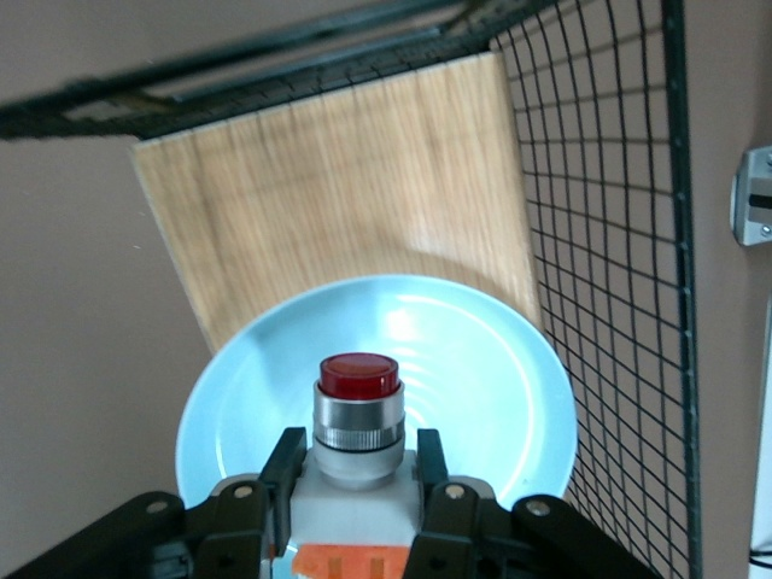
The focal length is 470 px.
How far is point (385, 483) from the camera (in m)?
0.133
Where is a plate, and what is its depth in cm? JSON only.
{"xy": [486, 380], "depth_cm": 22.6}
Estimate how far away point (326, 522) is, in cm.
12.9
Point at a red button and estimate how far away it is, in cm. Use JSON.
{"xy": [357, 374], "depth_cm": 13.1}
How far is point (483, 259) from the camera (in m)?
0.213
